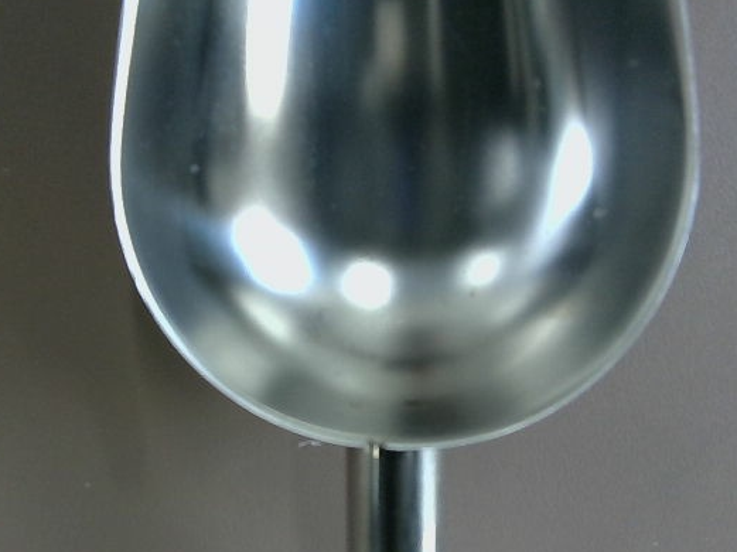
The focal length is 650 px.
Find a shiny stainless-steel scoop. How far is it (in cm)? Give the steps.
Position in the image: (403, 198)
Edges: (160, 322), (645, 322)
Apparent size = 645 − 160 = 485 px
Physical size ≈ 10.2 cm
Depth = focal length × physical size ÷ apparent size = 650 × 10.2 ÷ 485 = 13.7 cm
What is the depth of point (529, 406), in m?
0.134
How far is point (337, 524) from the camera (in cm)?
17.4
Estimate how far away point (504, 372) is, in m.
0.137
